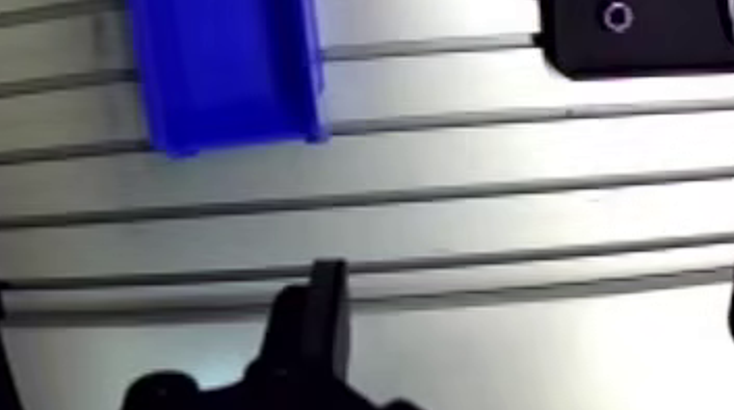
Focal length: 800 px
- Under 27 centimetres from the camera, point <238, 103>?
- nope
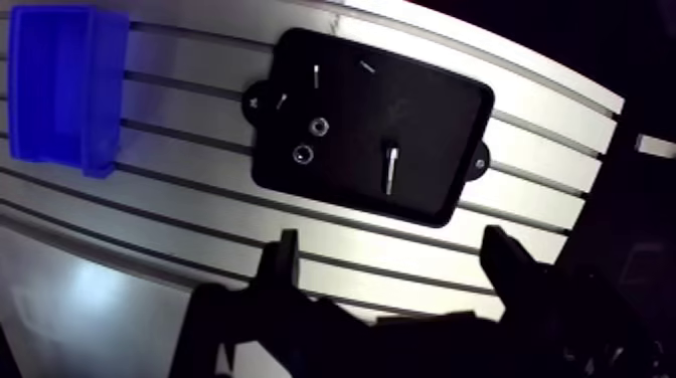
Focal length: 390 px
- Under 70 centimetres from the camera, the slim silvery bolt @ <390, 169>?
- yep
